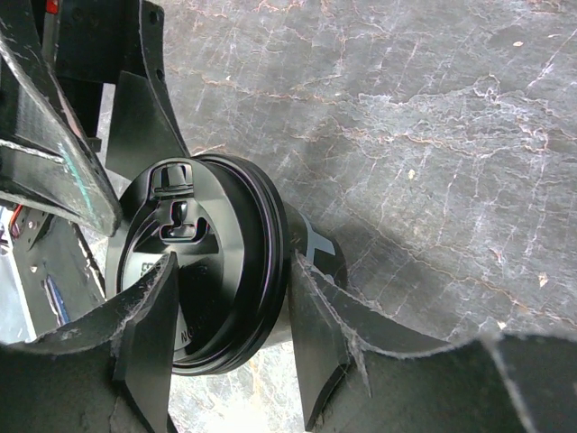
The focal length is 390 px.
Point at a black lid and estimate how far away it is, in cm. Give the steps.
Location: (200, 216)
Endpoints: (197, 161), (197, 373)
Size in the image = 373 − 161 = 212 px
True size ≈ 7.6 cm
Depth = focal length × true size / size in the image = 390 × 7.6 / 212 = 14.0 cm
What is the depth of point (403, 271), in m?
0.193
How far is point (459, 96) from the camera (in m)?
0.192
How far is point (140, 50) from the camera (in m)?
0.212
